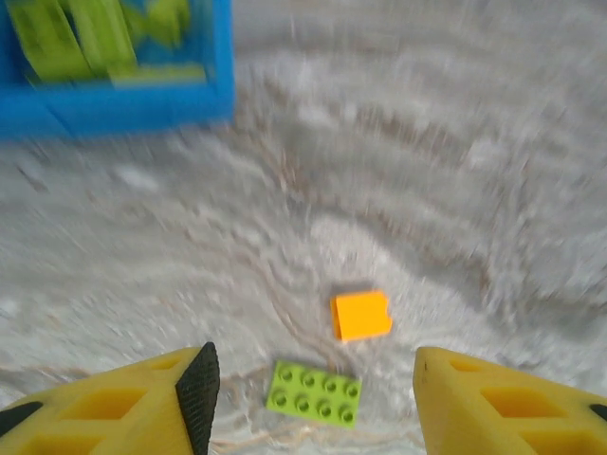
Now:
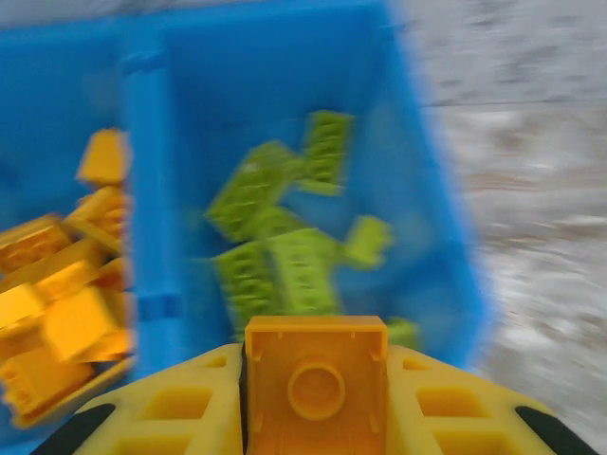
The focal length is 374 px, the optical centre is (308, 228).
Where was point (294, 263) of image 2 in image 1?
[87, 9]
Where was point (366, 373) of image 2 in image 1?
moved
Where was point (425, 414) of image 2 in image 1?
on the gripper
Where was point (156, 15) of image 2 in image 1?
out of view
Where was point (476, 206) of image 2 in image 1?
[280, 16]
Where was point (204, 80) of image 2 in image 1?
out of view
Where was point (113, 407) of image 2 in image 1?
on the gripper
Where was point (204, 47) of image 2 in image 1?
out of view
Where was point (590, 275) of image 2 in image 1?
[368, 79]
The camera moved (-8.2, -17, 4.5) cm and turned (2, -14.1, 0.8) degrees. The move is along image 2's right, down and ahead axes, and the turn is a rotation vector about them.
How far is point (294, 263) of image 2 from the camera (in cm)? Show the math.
Match in image 1: (87, 9)
Lens distortion: small
Without the rotation = (87, 9) rotated by (-2, 14.1, -0.8) degrees = (198, 49)
Disparity in y = 49 − 263 = -214 px
Pixels from centre = 49 − 228 = -179 px
Depth = (focal length × move down − pixels from centre × move ahead) / disparity = (374 × (-17) − (-179) × 4.5) / (-214) = (-6358 − (-805.5)) / (-214) = -5552.5 / (-214) = 25.9 cm
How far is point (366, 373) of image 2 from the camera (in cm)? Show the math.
Match in image 1: it moved, so can't triangulate
Estimated depth ≈ 8.0 cm
